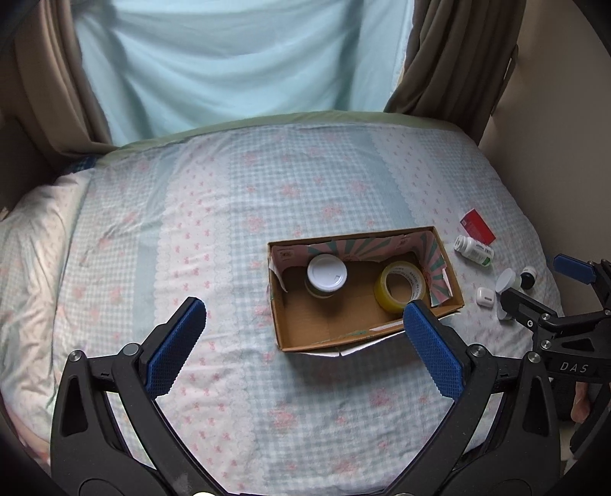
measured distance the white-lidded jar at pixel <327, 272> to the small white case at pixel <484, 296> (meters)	0.379
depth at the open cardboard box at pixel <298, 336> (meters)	0.379
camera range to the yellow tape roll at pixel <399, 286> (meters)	0.435
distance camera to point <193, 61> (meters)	0.621
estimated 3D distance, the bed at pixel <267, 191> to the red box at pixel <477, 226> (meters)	0.531
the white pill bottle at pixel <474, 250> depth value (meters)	0.438
